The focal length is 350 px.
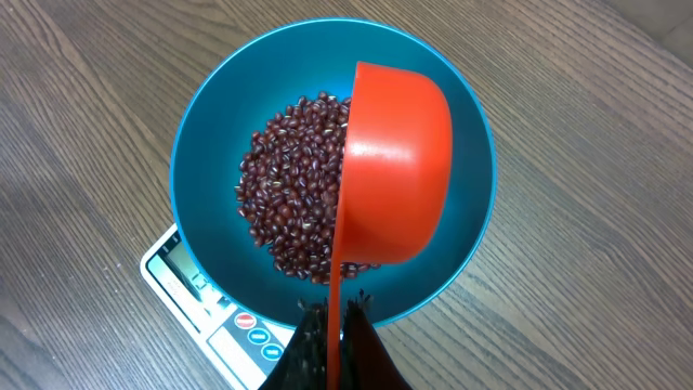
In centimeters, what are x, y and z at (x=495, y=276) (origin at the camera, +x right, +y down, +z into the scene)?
(11.3, 6.2, 26.2)

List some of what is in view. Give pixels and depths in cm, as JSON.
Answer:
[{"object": "blue bowl", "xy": [200, 141], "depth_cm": 20.0}, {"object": "orange scoop", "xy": [392, 168], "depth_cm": 10.3}, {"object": "white scale", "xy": [178, 287], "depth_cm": 25.5}]

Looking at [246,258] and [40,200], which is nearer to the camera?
[246,258]

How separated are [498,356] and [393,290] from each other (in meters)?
0.118

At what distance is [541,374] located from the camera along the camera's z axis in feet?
0.809

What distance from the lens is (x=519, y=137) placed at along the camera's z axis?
28.3 centimetres

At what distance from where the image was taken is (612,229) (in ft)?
0.869

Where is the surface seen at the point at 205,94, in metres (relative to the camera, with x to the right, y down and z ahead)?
(-0.076, -0.054, 0.193)

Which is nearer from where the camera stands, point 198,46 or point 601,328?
point 601,328

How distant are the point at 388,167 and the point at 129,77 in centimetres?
30.6

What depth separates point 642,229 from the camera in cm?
26.4

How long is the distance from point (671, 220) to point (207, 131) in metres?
0.338

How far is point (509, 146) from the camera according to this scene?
0.924 feet

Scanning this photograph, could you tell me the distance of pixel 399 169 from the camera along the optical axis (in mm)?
104

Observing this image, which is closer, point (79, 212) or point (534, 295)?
point (534, 295)

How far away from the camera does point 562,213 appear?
26.9 cm

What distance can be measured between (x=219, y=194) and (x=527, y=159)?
0.767 ft

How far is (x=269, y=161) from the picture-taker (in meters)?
0.233
